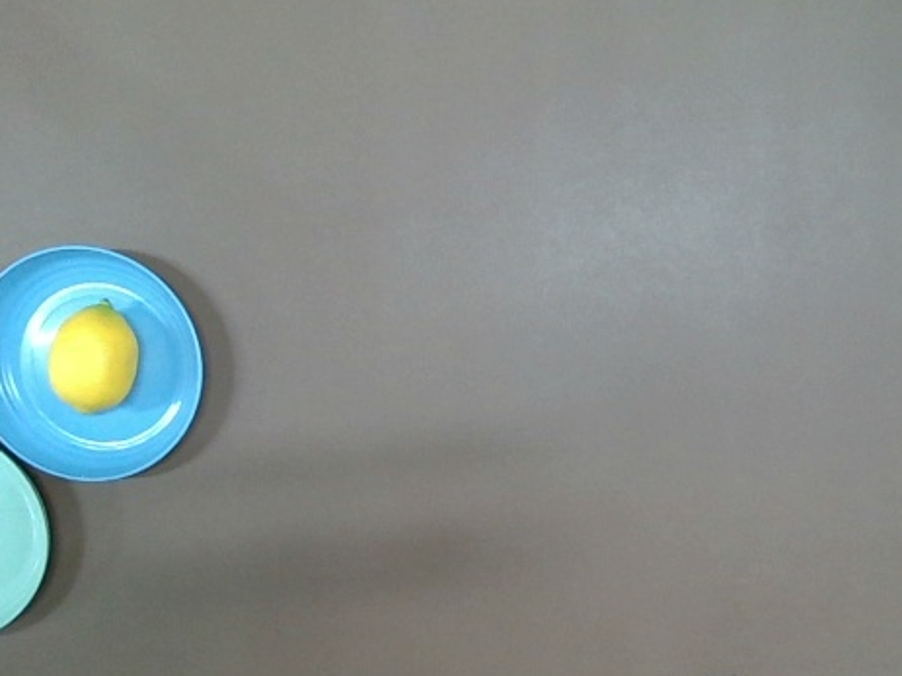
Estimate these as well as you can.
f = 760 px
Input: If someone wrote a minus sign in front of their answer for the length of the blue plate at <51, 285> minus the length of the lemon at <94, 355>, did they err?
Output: yes
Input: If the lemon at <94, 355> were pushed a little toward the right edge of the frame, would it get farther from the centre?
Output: no
